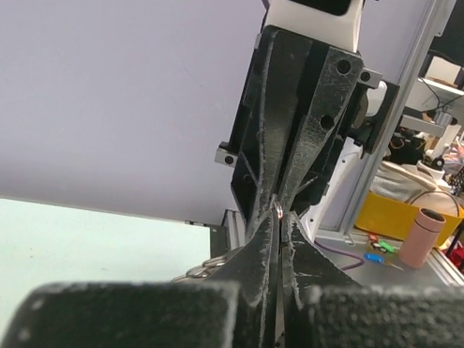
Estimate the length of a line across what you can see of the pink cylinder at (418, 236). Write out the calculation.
True span ≈ 6.1 cm
Endpoints: (409, 232), (433, 244)
Span in the image = √((433 − 409)² + (244 − 232)²) = 27 px
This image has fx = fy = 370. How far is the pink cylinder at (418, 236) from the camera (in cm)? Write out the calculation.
Depth = focal length × true span / span in the image = 370 × 6.1 / 27 = 83.6 cm
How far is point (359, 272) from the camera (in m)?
0.80
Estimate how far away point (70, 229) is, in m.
0.66
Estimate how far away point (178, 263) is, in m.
0.66
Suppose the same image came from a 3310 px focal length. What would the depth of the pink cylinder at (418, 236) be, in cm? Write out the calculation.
Depth = focal length × true span / span in the image = 3310 × 6.1 / 27 = 747.8 cm
